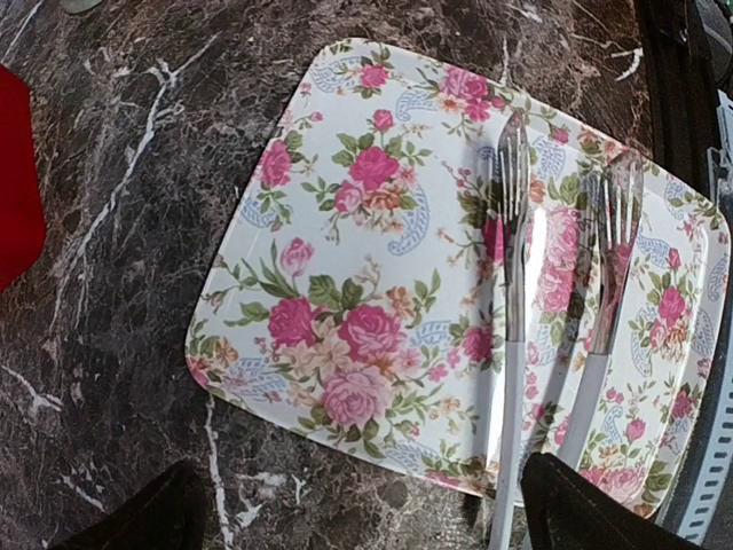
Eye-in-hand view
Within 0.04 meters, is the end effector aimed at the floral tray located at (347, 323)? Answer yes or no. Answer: Yes
